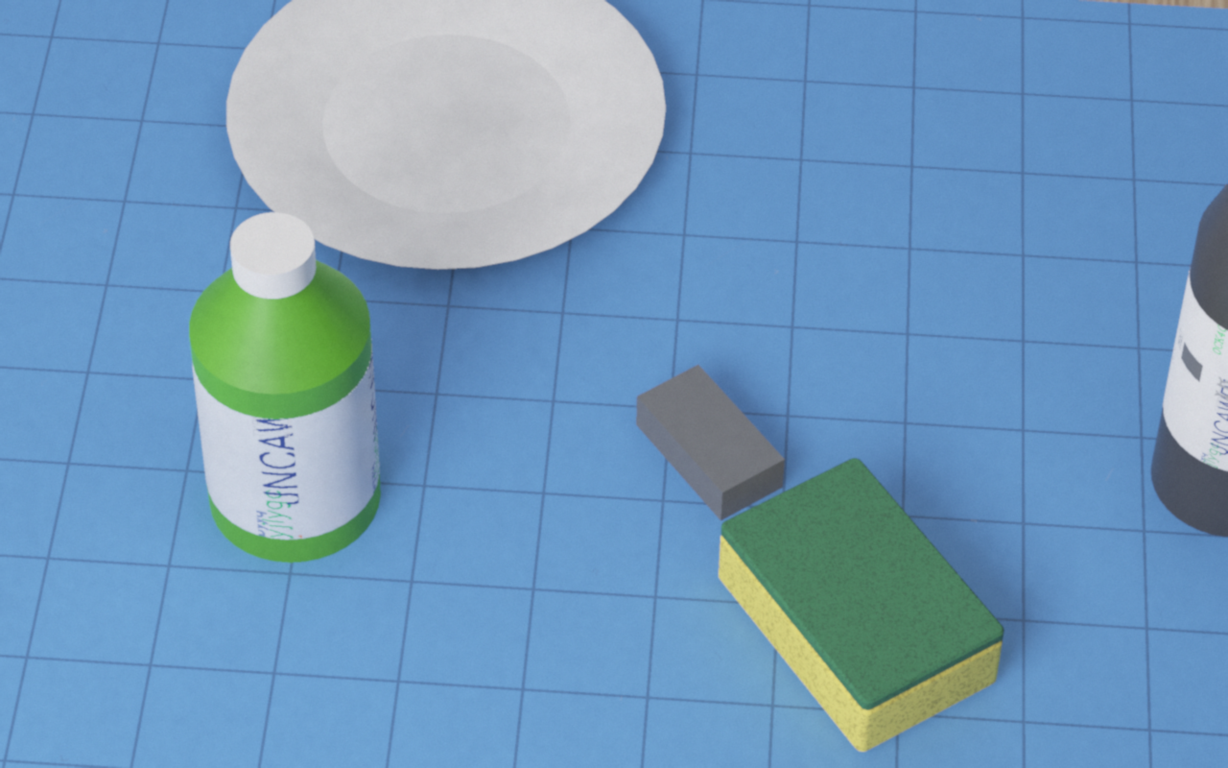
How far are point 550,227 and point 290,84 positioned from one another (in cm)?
13.9

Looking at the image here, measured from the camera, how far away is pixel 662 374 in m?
1.459

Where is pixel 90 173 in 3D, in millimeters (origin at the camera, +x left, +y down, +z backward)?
(220, -88, -1526)

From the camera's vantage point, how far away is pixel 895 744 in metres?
1.345

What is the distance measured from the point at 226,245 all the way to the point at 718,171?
0.208 m

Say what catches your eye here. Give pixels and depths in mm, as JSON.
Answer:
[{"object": "bottle", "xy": [286, 396], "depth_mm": 1320}, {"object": "plate", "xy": [445, 124], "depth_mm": 1541}]

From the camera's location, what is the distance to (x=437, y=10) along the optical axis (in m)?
1.579

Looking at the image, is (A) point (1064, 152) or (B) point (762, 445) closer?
(B) point (762, 445)

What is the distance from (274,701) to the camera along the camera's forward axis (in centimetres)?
135.5

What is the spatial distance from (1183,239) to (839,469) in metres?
0.216

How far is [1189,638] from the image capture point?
1378 millimetres

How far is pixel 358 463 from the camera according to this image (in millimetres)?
1372

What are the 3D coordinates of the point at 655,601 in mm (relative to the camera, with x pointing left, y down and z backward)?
(-16, 83, -1386)

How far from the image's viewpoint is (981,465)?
1.431 m

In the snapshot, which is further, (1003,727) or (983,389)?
(983,389)

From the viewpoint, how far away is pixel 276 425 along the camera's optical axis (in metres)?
1.332

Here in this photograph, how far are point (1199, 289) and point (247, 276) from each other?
0.346 meters
